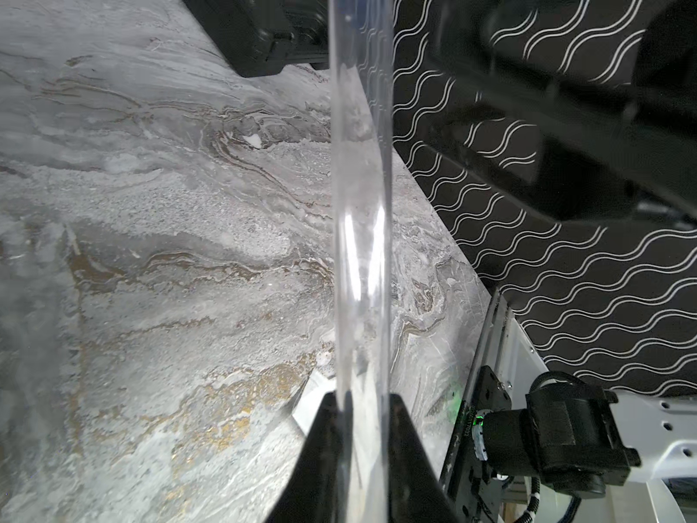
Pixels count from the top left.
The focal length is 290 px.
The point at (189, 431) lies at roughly 7.9 inches from the camera.
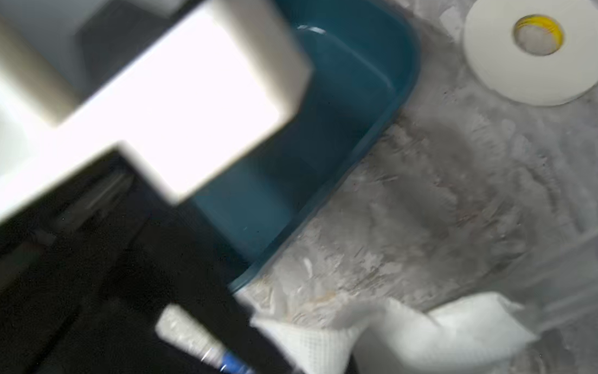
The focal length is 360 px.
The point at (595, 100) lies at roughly 10.9 inches from the camera.
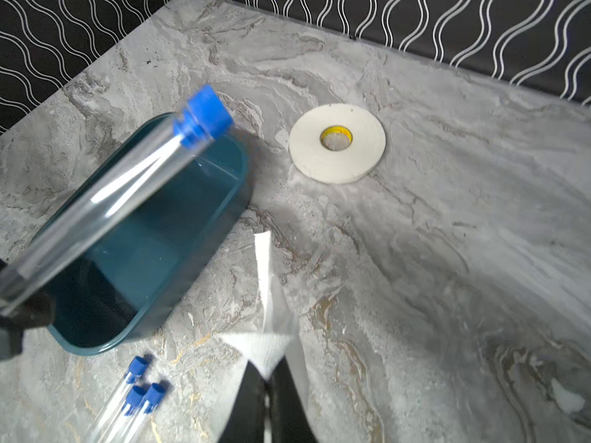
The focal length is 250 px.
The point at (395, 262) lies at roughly 10.8 inches from the camera.
